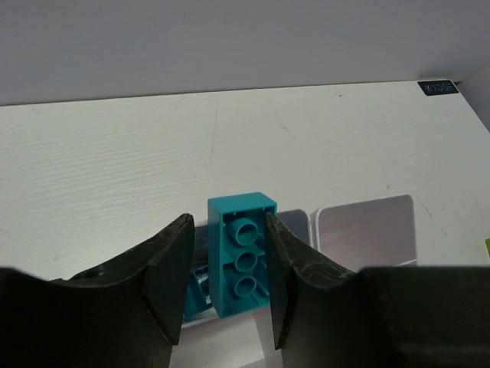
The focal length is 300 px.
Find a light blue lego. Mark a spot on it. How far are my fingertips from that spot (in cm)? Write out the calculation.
Where the fingertips would meet: at (228, 220), depth ≈ 14.9 cm
Light blue lego: at (239, 285), depth ≈ 16.6 cm
Ahead = object depth - fingertip depth = 16.6 - 14.9 = 1.7 cm
Right of the fingertips ≈ 0.5 cm
Down from the fingertips ≈ 3.8 cm
Distance = √(ahead² + right² + down²) = √(1.7² + 0.5² + 3.8²) = 4.2 cm
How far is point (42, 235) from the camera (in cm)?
25.4
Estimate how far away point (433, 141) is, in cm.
49.6
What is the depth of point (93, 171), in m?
0.29
